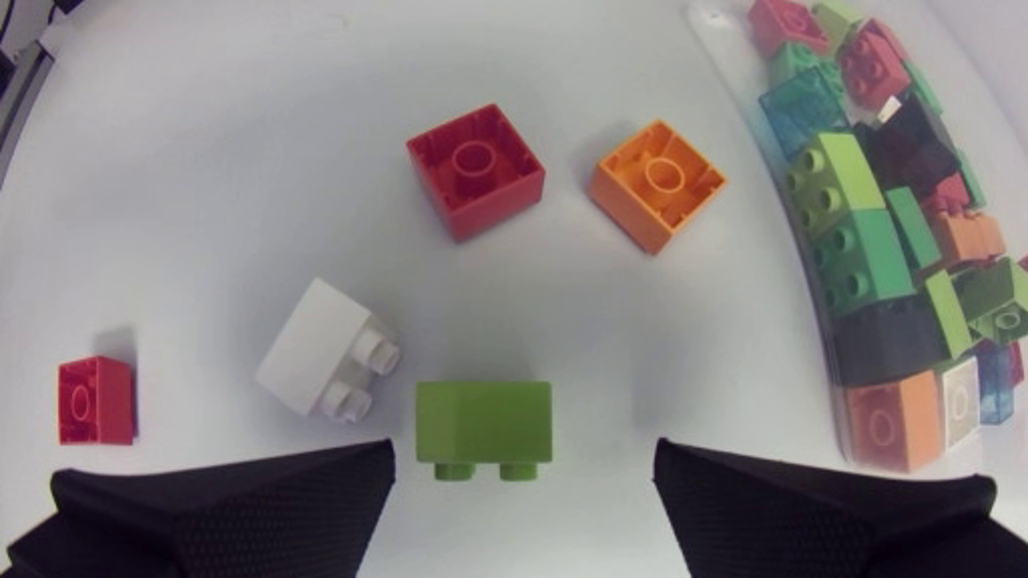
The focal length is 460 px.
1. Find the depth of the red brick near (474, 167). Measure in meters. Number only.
0.138
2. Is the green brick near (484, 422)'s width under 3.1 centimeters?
yes
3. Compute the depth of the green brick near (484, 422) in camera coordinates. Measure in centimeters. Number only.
10.2
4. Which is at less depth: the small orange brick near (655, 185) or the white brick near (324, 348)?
white brick
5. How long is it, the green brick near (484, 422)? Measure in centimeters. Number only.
3.2
